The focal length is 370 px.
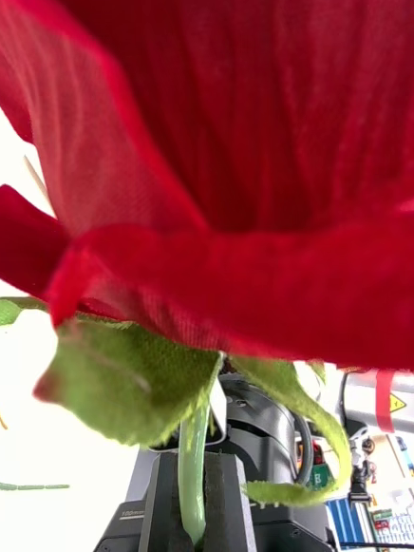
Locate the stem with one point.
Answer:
(193, 478)

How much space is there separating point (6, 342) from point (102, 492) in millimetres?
257

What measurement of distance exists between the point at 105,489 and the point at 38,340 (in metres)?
0.239

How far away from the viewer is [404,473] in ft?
13.021

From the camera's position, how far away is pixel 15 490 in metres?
0.398

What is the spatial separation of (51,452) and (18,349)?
5.41 inches

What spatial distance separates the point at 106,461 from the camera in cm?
55.4

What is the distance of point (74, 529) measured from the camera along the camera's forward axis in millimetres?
455

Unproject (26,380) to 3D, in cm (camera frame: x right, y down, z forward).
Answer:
(-22.8, 13.2, 46.1)

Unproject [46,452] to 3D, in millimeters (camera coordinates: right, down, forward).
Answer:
(-200, 220, 453)

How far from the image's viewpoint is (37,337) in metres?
0.505

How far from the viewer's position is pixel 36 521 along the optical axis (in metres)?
0.409

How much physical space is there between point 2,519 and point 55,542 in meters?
0.085

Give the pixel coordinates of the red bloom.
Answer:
[220, 135]

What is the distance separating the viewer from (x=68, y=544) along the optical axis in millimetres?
440

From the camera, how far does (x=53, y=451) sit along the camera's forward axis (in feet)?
1.524
